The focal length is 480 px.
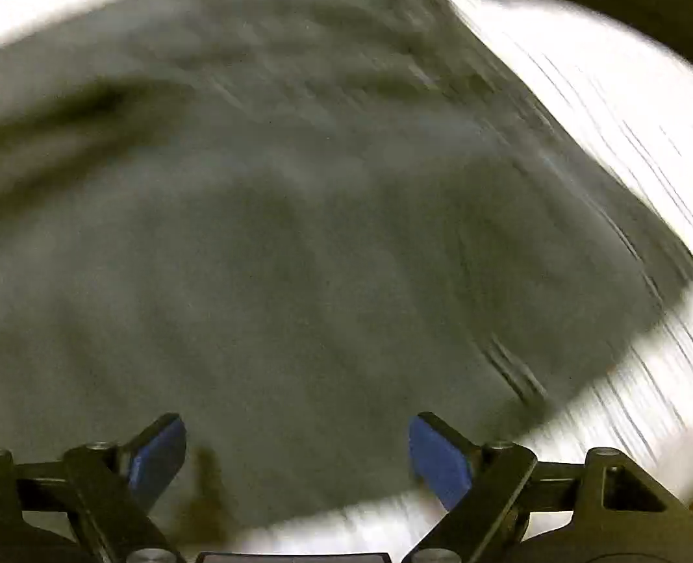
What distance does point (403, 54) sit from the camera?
31.2cm

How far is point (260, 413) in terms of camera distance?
0.190 metres

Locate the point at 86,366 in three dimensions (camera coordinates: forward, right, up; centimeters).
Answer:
(19.2, -11.4, -3.8)

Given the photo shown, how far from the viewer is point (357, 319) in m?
0.209

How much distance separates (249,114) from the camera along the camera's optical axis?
259 mm

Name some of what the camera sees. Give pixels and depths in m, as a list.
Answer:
- folded black garment (613, 12): 0.380 m

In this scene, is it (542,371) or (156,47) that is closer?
(542,371)

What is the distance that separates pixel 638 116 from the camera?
12.53 inches

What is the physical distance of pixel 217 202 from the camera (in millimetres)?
229

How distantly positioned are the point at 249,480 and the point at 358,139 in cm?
17.4

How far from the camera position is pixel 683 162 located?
29.9 centimetres

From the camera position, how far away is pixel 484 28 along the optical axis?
1.175ft

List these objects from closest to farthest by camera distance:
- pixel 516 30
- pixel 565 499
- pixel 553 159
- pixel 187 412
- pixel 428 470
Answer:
pixel 565 499
pixel 428 470
pixel 187 412
pixel 553 159
pixel 516 30

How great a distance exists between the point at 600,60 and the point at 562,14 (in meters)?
0.073

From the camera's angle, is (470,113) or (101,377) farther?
(470,113)

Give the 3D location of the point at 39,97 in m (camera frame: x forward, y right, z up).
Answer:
(0.276, -0.210, 0.133)

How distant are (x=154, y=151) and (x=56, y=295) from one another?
96mm

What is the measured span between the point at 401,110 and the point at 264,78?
3.35 inches
